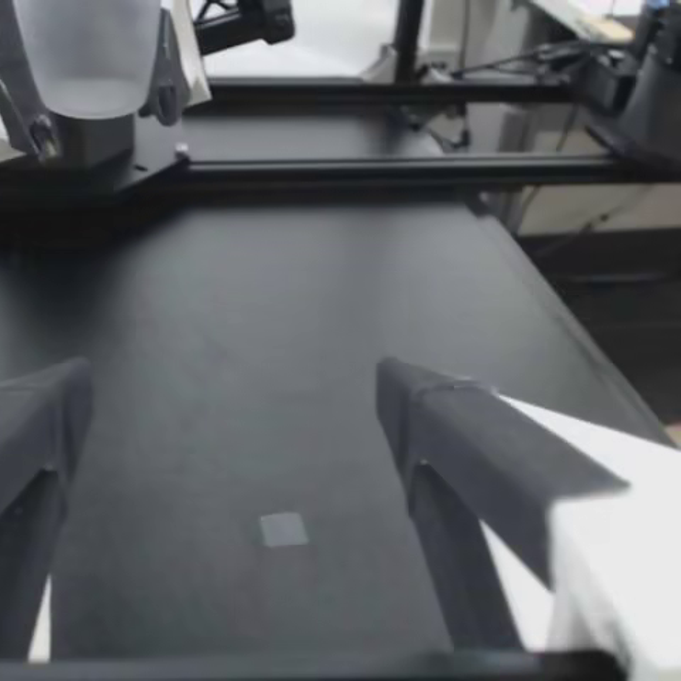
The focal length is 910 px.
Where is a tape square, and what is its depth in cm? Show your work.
Location: (284, 529)
Edge pixels: (258, 530), (307, 530)
Size in the image = 307 - 258 = 49 px
True size: about 2.1 cm
Distance from the camera = focal length * true size / size in the image = 910 * 2.1 / 49 = 39.0 cm
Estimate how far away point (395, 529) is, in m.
0.41
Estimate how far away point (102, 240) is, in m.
0.59
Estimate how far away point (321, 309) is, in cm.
54.1
